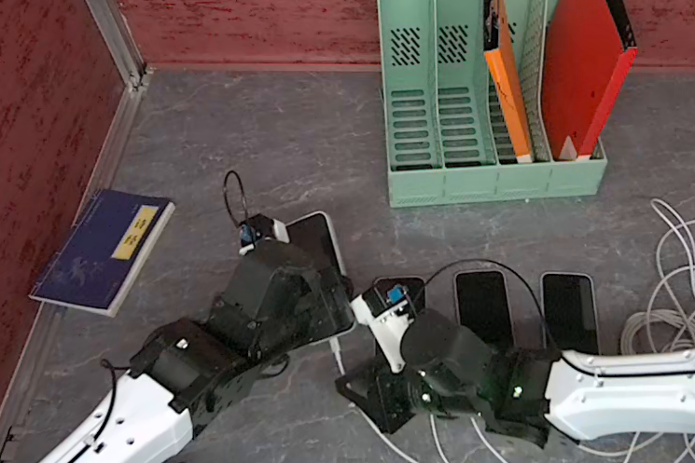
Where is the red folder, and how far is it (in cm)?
(584, 90), 92.5 cm
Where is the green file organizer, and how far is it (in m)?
(449, 142), 1.128 m
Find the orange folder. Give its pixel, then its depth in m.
(497, 47), 0.829 m
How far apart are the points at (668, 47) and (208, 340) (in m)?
0.969
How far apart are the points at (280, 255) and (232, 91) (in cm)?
65.1
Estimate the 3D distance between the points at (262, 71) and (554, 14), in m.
0.533
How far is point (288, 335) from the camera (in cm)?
66.2
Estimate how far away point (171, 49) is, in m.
1.244
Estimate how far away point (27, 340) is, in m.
0.961
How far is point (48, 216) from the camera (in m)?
1.009
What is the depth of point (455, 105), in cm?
118.0
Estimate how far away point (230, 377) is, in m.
0.553
